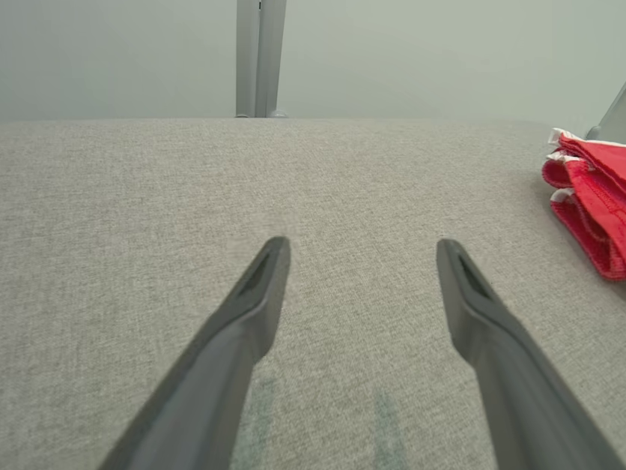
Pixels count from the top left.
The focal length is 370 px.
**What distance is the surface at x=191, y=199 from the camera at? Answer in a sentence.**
From the viewpoint of this photo, the surface at x=191, y=199 is 0.219 meters away.

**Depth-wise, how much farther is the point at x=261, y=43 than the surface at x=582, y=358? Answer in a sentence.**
The difference in camera distance, the point at x=261, y=43 minus the surface at x=582, y=358, is 0.404 meters.

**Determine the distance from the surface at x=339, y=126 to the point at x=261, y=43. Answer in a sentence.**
The point at x=261, y=43 lies at a distance from the surface at x=339, y=126 of about 0.306 meters.

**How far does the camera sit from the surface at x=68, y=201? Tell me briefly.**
The scene depth at the surface at x=68, y=201 is 0.204 meters.

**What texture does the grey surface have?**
Finely speckled, like woven fabric

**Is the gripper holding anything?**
No, it's empty.

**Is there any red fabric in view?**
Yes, there is a folded red cloth at the right edge.

